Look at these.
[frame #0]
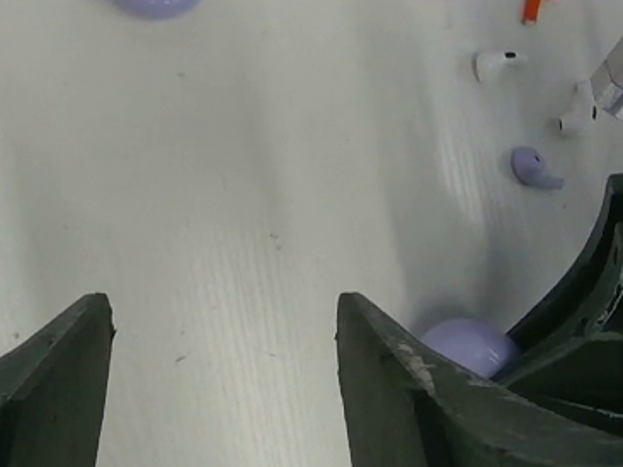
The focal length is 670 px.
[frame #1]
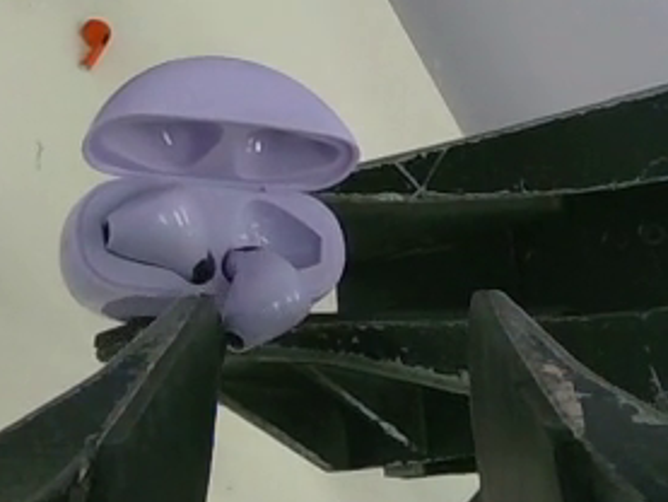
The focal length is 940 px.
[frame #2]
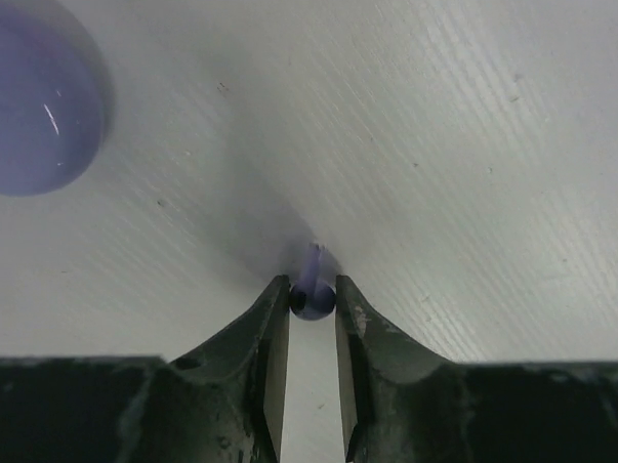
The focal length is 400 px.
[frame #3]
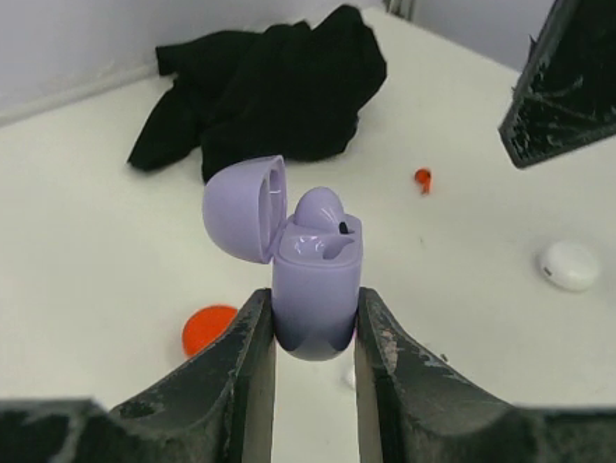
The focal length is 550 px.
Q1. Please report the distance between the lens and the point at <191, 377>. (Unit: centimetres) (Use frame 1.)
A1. 12cm

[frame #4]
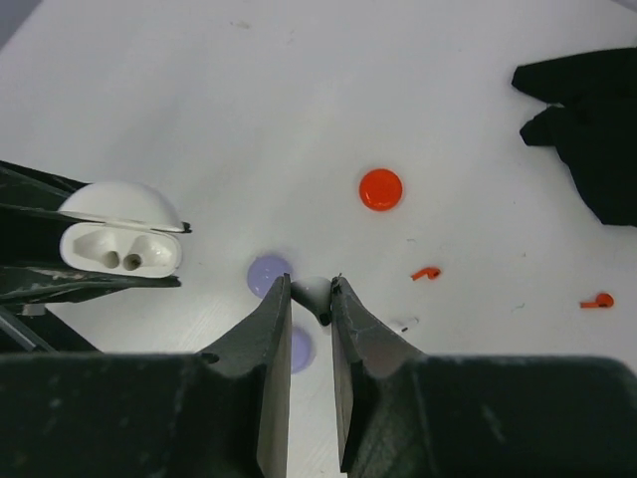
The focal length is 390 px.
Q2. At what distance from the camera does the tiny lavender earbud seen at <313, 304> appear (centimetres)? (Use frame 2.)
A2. 14cm

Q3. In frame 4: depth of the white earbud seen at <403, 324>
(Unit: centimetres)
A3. 43cm

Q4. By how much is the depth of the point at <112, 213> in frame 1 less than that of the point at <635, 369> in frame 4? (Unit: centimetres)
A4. 25cm

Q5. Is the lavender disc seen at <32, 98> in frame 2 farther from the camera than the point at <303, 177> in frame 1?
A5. no

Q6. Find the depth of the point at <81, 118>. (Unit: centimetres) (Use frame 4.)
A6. 50cm

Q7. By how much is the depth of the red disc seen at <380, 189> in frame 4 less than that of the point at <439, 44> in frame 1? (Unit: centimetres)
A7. 39cm

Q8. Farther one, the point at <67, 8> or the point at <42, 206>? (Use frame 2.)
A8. the point at <42, 206>

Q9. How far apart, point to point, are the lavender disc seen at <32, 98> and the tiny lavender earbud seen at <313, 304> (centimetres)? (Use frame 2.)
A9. 10cm

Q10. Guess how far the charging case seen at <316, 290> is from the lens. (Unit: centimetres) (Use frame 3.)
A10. 12cm

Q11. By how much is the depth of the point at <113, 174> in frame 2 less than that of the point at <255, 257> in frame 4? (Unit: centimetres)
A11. 33cm

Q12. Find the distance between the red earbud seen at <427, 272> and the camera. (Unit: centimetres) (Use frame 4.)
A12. 43cm

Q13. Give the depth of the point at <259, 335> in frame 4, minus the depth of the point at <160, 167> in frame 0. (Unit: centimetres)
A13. -19cm

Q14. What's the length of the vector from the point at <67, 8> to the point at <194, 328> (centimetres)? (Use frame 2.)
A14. 11cm

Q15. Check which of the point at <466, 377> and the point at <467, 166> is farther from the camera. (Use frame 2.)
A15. the point at <467, 166>

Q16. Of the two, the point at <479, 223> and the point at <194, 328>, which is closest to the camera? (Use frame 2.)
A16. the point at <479, 223>

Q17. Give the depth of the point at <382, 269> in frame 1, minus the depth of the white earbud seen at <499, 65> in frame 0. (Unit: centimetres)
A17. -11cm

